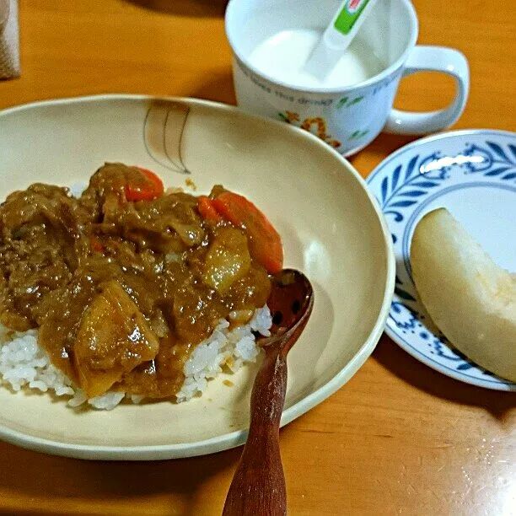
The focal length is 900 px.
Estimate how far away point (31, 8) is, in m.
0.50
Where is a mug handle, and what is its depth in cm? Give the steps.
Pixel: (438, 116)
Edges: (412, 133), (453, 49)
Size in the image = sqrt((453 - 412)**2 + (133 - 49)**2) = 93 px
Actual size ~ 4.3 cm
Depth = focal length * actual size / size in the image = 900 * 4.3 / 93 = 41.6 cm
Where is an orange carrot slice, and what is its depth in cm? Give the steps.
Pixel: (253, 229)
Edges: (223, 192), (282, 266)
Size in the image = sqrt((282 - 223)**2 + (266 - 192)**2) = 95 px
Actual size ~ 4.1 cm
Depth = focal length * actual size / size in the image = 900 * 4.1 / 95 = 38.8 cm
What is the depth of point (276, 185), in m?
0.41
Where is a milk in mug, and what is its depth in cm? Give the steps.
Pixel: (298, 52)
Edges: (250, 54), (384, 67)
Size in the image = sqrt((384 - 250)**2 + (67 - 54)**2) = 135 px
Actual size ~ 6.3 cm
Depth = focal length * actual size / size in the image = 900 * 6.3 / 135 = 42.0 cm
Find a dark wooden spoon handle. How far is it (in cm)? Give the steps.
Pixel: (261, 448)
Edges: (253, 515), (275, 346)
Size in the image = sqrt((275 - 253)**2 + (515 - 346)**2) = 170 px
Actual size ~ 5.8 cm
Depth = focal length * actual size / size in the image = 900 * 5.8 / 170 = 30.7 cm
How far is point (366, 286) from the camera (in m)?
0.37
